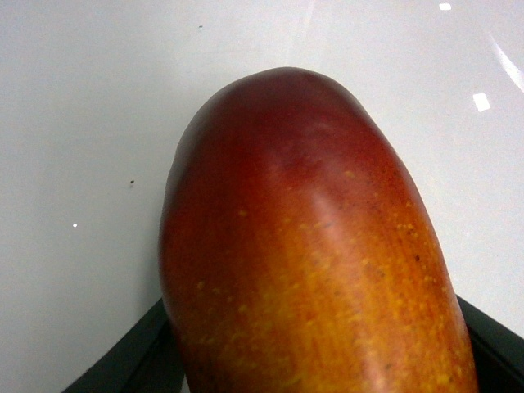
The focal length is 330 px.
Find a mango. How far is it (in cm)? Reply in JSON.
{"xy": [311, 246], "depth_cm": 5.8}
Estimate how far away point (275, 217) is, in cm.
6.0
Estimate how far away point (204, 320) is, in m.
0.062
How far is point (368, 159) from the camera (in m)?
0.067
